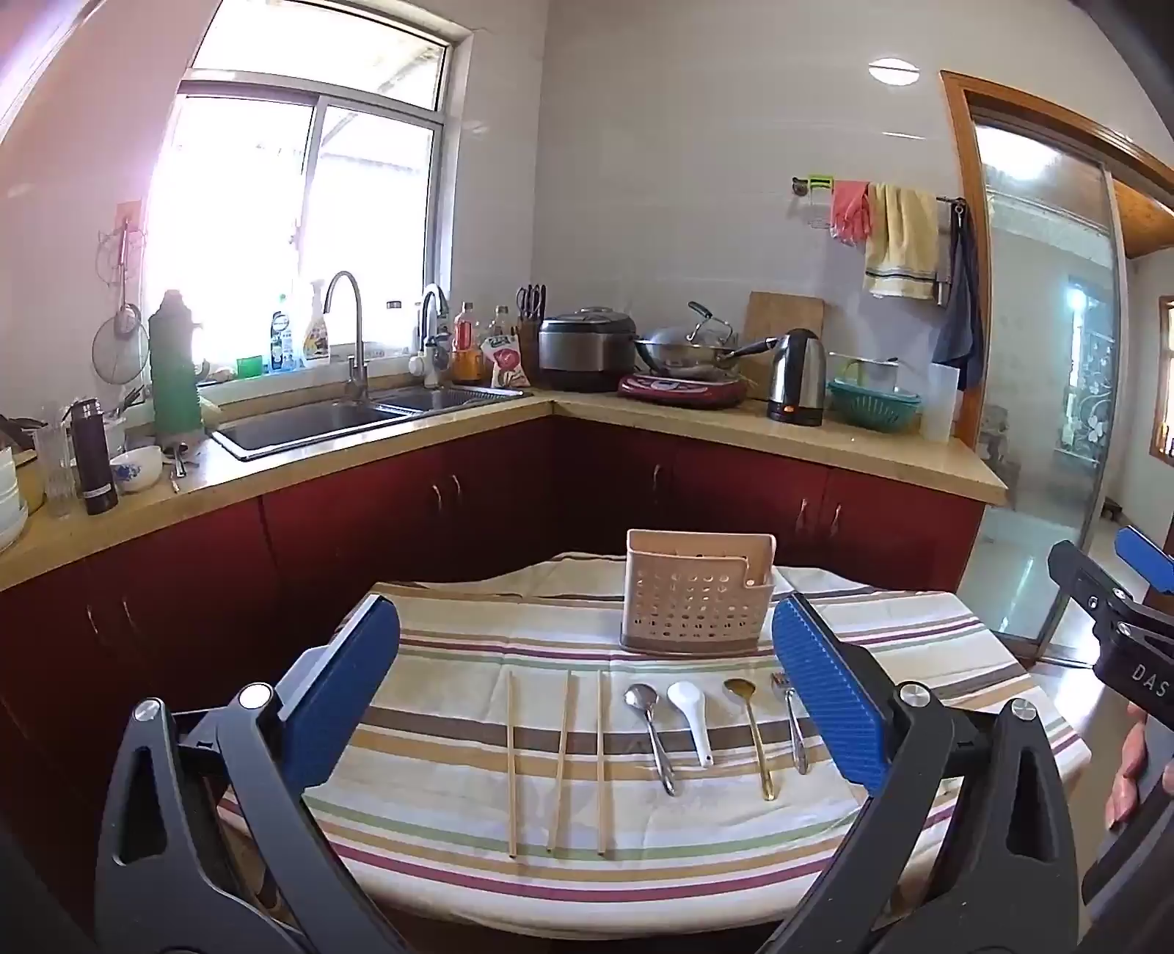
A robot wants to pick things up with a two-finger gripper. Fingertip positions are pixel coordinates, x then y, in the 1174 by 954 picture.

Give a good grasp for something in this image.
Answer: [[661, 711], [718, 708]]

